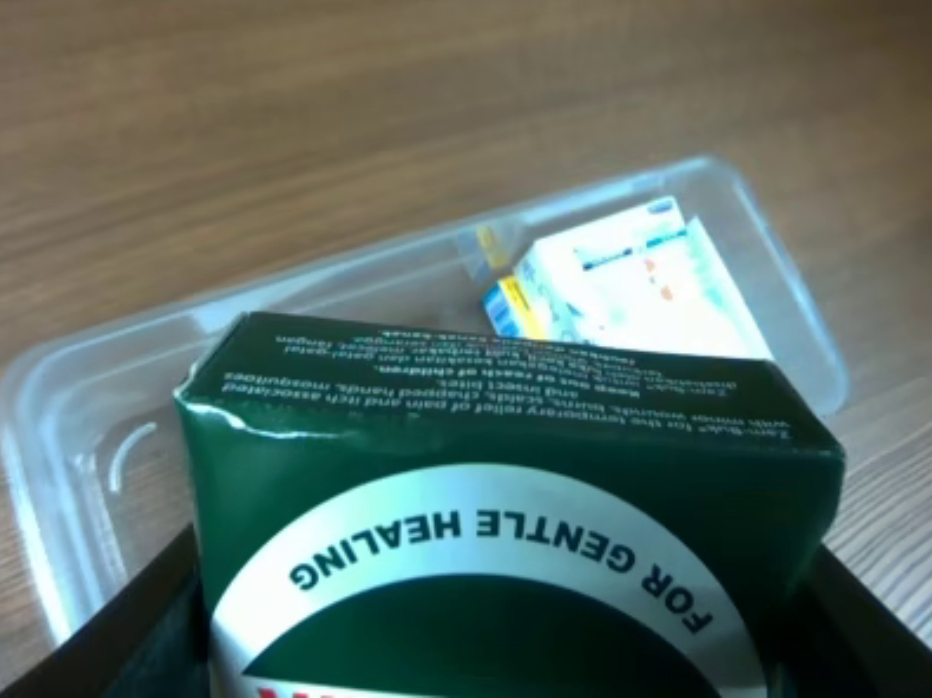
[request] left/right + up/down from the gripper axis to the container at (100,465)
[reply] Left: 16.6 cm, down: 13.9 cm.
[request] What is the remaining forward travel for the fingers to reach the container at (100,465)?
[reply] About 17.9 cm.
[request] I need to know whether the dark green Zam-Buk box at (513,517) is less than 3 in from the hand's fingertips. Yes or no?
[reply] Yes.
